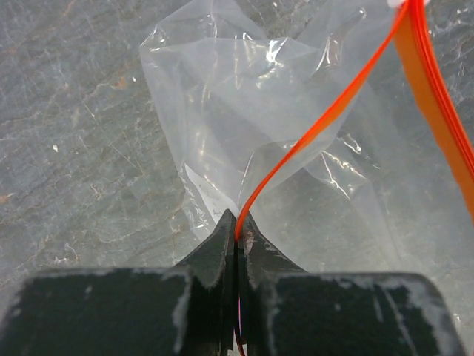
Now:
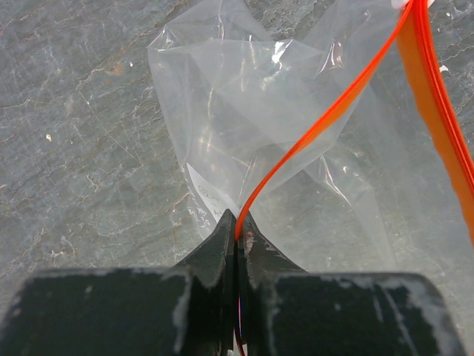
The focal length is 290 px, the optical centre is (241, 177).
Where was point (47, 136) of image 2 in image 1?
[54, 147]
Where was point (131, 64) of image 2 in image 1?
[134, 79]
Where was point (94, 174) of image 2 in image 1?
[97, 183]
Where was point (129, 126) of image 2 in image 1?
[131, 137]
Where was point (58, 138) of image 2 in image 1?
[64, 148]
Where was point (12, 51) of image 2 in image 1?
[23, 68]
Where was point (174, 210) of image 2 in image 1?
[173, 217]
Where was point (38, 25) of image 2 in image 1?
[48, 44]
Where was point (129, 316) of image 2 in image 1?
on the gripper
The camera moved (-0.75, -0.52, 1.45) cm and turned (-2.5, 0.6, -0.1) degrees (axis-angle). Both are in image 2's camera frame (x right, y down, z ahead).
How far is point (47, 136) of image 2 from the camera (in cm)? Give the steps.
In image 1: (54, 147)
Lens distortion: small
With the camera's turn undone = (54, 147) rotated by (2.5, -0.6, 0.1) degrees = (49, 134)
Shift in x = 49 − 47 = 2 px, too small to triangulate
Depth ≈ 36.4 cm
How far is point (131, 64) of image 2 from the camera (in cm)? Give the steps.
In image 1: (134, 79)
Lens distortion: small
With the camera's turn undone = (134, 79) rotated by (2.5, -0.6, 0.1) degrees = (129, 64)
Shift in x = 129 − 131 = -2 px, too small to triangulate
Depth ≈ 33.8 cm
